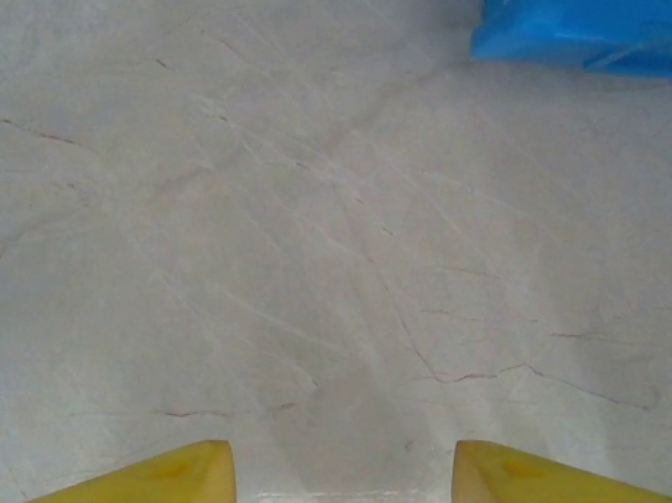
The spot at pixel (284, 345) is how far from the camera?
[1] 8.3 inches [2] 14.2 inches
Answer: 1
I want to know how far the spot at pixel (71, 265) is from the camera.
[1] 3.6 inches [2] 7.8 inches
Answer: 2
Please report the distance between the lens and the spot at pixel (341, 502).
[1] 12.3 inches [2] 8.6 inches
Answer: 2
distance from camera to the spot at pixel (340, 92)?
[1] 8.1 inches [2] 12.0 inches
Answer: 1
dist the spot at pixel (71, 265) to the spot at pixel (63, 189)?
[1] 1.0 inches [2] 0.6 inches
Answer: 1
